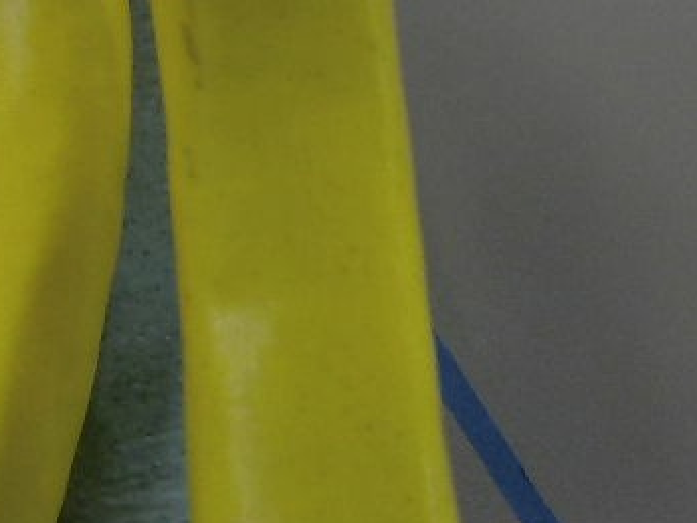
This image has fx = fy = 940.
### What is the direct line distance between the surface at 538,83 and the surface at 502,509?
5.2 in

### Please determine how far apart the surface at 560,213 and the surface at 265,99 are.
7.4 in

### How far off is the surface at 607,307 from whoever took this picture?
11.9 in

### Camera distance of the surface at 560,213?
11.9 in

### which is nearer, the surface at 265,99 or the surface at 526,13
the surface at 265,99

### What is the distance between the camera and the surface at 502,509?
10.7 in

### Out of the surface at 538,83 and the surface at 427,461, which is closer in?
the surface at 427,461

